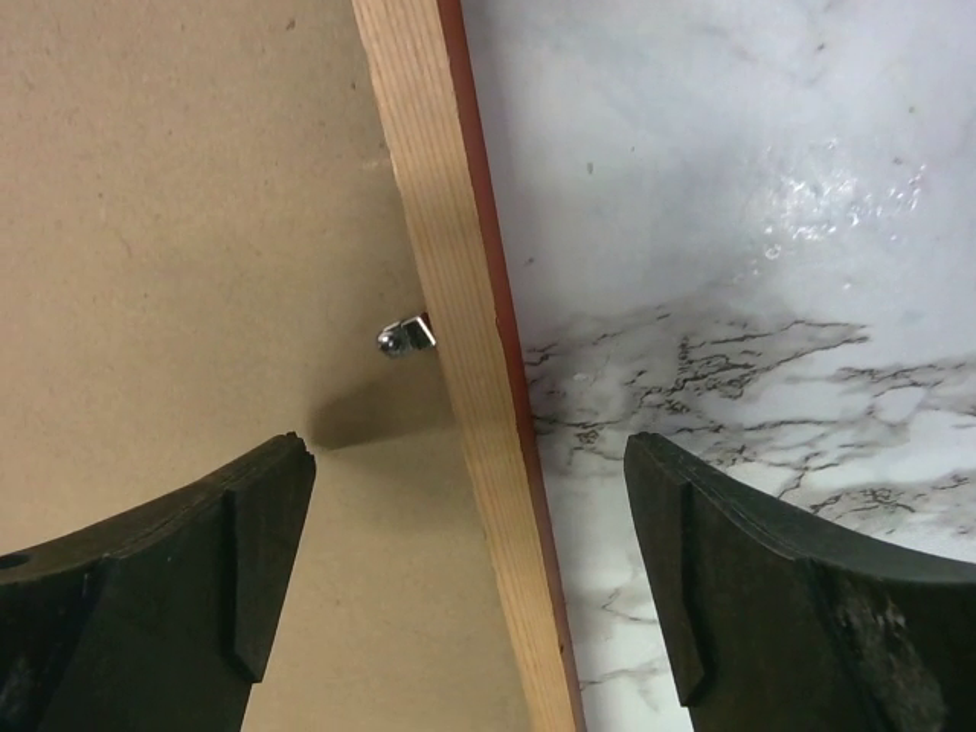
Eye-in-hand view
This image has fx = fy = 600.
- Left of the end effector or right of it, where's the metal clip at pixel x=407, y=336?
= left
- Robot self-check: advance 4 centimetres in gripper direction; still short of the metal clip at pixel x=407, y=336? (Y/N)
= N
